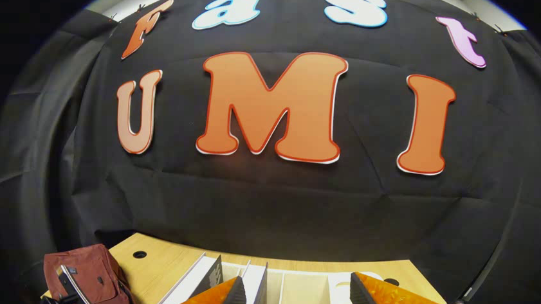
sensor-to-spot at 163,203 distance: 62 cm
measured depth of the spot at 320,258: 57 cm
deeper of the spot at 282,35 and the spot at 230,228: the spot at 230,228
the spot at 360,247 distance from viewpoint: 53 cm
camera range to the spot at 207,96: 52 cm
